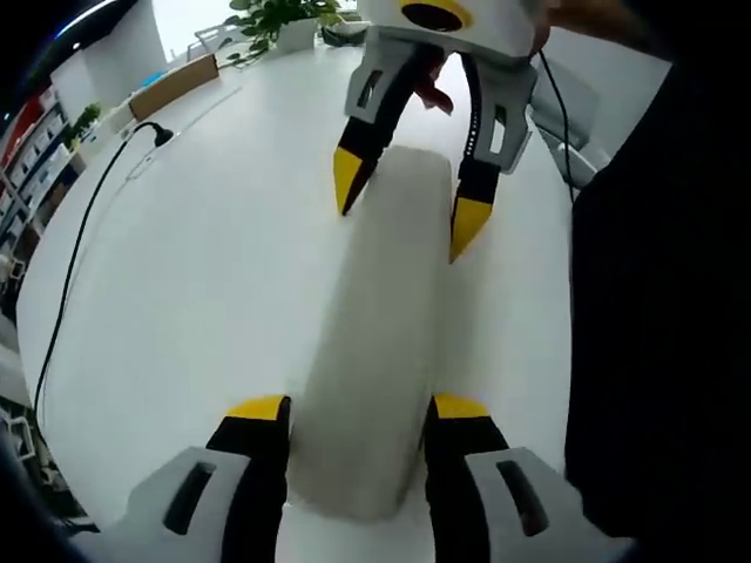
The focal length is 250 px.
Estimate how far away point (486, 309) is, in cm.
14.2
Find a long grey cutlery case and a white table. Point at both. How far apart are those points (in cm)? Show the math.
Long grey cutlery case: at (381, 340), depth ~ 10.8 cm
White table: at (200, 270), depth ~ 15.1 cm
Gap in the image plane ~ 13.3 cm
Depth gap = 15.1 - 10.8 = 4.3 cm
Distance = sqrt(gap in the image plane**2 + depth gap**2) = sqrt(13.3**2 + 4.3**2) = 14.0 cm
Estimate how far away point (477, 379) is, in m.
0.123
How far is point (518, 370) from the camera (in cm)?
12.4
